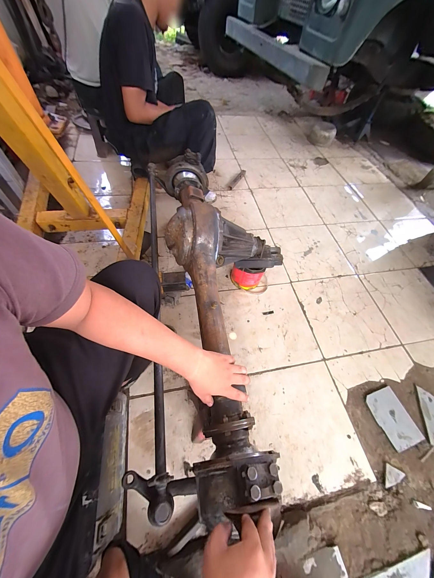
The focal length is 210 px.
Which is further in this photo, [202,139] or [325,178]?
[325,178]

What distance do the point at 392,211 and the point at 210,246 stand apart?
1372 millimetres

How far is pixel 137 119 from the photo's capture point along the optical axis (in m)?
0.95

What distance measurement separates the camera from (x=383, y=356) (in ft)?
2.97

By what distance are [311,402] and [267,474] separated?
1.655 ft

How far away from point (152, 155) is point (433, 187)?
177.9cm

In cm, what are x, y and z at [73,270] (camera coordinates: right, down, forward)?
(-18.4, -2.4, 27.5)

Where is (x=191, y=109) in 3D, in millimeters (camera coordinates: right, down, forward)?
(-108, -771, 917)

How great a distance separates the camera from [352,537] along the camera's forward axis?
629mm

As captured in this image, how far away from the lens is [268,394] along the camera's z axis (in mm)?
827

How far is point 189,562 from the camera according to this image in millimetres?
558

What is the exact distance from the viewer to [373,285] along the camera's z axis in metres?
1.09

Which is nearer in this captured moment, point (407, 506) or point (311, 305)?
point (407, 506)

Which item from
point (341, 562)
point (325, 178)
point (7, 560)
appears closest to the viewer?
point (7, 560)

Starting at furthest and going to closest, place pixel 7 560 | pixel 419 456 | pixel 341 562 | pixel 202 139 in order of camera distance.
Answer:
1. pixel 202 139
2. pixel 419 456
3. pixel 341 562
4. pixel 7 560

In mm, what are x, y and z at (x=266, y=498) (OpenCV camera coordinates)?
(84, 359, 367)

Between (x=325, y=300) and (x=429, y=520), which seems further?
(x=325, y=300)

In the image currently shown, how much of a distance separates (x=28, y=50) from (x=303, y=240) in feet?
7.07

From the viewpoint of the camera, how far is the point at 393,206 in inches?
54.25

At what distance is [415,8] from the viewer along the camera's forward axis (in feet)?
3.22

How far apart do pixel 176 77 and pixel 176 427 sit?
1.58 metres

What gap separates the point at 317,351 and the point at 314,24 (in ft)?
4.96

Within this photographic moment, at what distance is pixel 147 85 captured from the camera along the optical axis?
0.98 meters
